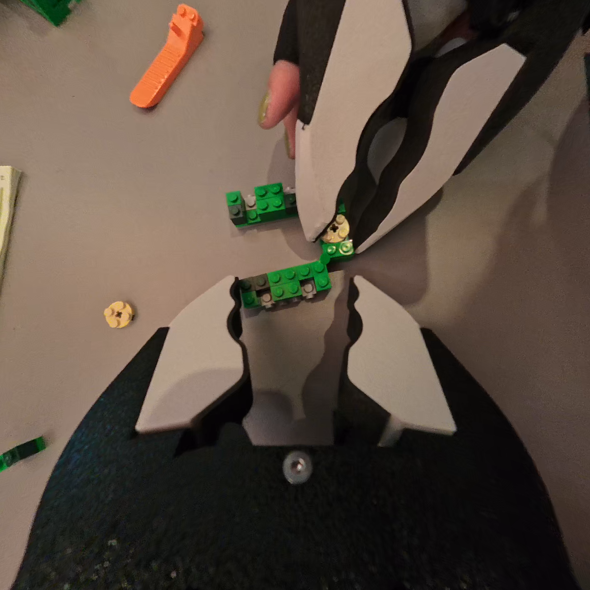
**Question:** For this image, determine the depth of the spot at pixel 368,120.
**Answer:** 94 millimeters.

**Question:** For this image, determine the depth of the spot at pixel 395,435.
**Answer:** 64 millimeters.

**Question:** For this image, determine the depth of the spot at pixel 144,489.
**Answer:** 46 millimeters.

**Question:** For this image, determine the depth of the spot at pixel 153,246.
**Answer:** 157 millimeters.

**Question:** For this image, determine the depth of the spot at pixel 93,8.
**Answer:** 180 millimeters.

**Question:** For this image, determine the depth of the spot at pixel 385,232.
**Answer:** 125 millimeters.

